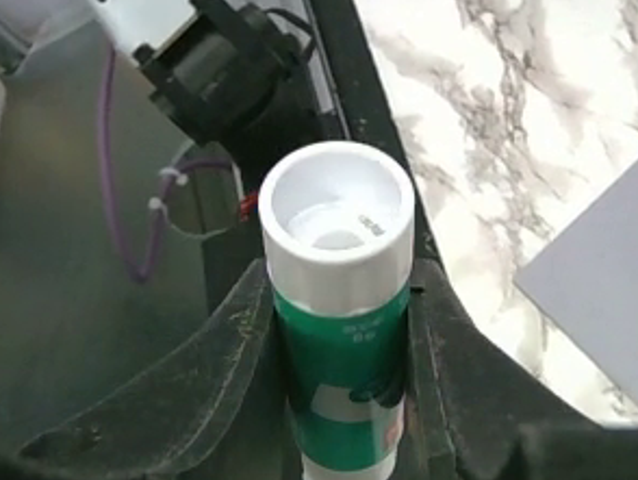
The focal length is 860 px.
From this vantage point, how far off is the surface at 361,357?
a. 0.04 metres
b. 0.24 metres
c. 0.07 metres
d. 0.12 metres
d
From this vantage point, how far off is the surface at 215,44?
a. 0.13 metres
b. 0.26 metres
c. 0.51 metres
c
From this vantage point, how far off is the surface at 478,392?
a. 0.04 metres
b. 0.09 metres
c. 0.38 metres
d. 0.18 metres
b
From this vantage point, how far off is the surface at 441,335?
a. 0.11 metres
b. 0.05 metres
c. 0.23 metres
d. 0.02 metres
a
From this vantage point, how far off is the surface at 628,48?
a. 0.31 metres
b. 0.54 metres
b
